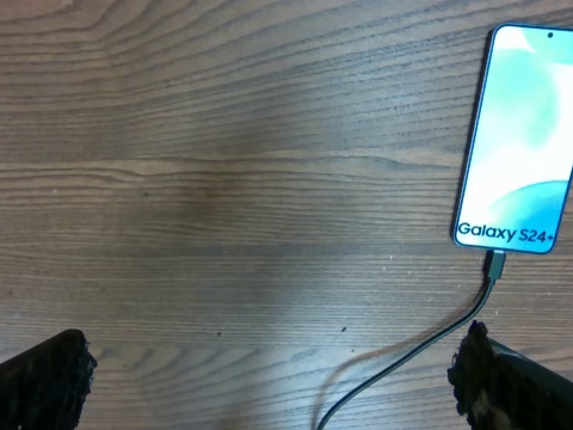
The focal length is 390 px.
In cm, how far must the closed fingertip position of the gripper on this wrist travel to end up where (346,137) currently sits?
22.1

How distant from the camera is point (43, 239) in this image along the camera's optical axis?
316 millimetres

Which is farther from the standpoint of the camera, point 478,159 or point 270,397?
point 270,397

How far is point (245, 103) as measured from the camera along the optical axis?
11.35 inches

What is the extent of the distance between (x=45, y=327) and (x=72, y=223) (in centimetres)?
10.0

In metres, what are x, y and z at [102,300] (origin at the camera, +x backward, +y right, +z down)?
(-0.325, -0.157, 0.073)

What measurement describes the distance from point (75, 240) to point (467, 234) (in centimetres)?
31.1

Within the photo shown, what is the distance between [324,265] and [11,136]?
268 millimetres

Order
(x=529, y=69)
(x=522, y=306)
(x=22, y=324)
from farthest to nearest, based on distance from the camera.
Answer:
(x=22, y=324) > (x=522, y=306) > (x=529, y=69)

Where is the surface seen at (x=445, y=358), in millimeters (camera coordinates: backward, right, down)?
(-324, 133, 120)

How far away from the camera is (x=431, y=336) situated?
320 millimetres

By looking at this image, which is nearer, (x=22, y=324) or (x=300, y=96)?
(x=300, y=96)

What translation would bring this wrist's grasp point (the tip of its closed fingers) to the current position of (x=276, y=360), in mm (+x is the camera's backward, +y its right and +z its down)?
(-235, -6, 90)

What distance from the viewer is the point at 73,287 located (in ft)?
1.06

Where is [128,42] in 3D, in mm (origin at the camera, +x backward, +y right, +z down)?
(-283, -117, -127)

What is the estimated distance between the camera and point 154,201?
306 millimetres

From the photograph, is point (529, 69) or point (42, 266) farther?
point (42, 266)

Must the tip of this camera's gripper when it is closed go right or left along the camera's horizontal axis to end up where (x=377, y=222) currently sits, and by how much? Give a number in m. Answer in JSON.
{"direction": "right", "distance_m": 0.073}

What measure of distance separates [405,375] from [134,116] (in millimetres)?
305

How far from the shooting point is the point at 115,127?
0.29 metres

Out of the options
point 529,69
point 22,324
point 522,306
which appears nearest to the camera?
point 529,69

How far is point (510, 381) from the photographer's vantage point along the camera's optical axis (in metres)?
0.08

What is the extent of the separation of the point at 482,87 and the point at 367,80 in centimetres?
8.1

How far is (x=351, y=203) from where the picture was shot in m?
0.30

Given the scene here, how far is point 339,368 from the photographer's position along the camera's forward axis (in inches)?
12.96

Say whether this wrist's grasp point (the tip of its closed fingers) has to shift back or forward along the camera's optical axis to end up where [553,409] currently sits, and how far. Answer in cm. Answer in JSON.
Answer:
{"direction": "back", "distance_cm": 2.8}

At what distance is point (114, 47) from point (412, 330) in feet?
1.05
